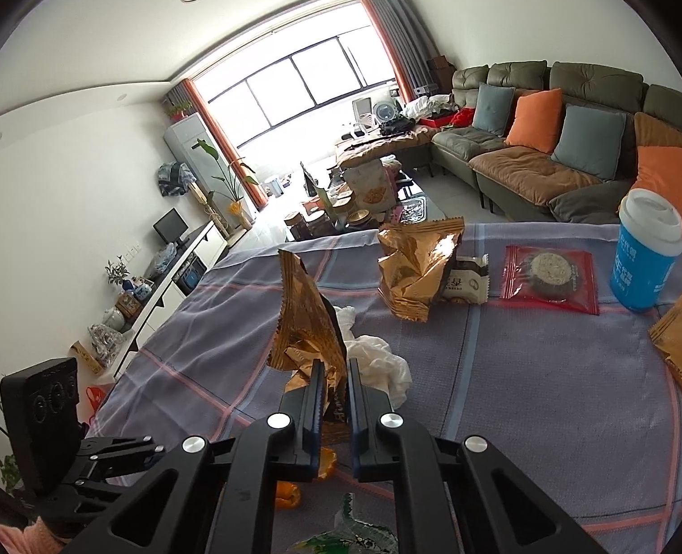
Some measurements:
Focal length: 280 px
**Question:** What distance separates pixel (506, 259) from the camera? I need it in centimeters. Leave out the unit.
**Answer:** 19.9

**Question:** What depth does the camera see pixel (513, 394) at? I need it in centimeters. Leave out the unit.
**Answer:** 12.5

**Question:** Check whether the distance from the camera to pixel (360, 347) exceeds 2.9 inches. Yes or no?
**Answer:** Yes.

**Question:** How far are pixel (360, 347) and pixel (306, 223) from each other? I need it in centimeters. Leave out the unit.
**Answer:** 96.5

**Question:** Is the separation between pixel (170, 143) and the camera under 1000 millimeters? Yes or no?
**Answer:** No.

